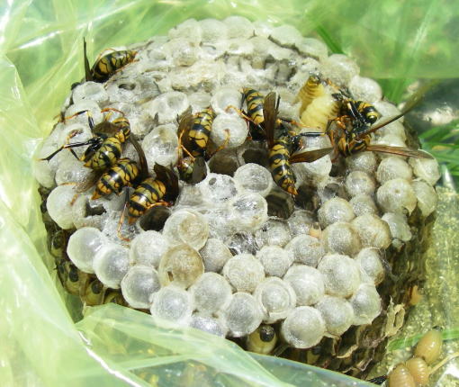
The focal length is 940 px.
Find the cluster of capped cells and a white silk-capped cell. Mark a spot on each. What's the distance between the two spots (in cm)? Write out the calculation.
Cluster of capped cells: at (240, 192), depth ~ 14.0 cm
White silk-capped cell: at (85, 247), depth ~ 13.7 cm
Offset in the image plane ~ 2.4 cm
Depth offset = 14.0 - 13.7 = 0.3 cm
Total distance = sqrt(offset in the image plane**2 + depth offset**2) = sqrt(2.4**2 + 0.3**2) = 2.4 cm
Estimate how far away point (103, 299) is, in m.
0.142
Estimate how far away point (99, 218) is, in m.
0.140
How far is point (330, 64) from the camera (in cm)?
16.0
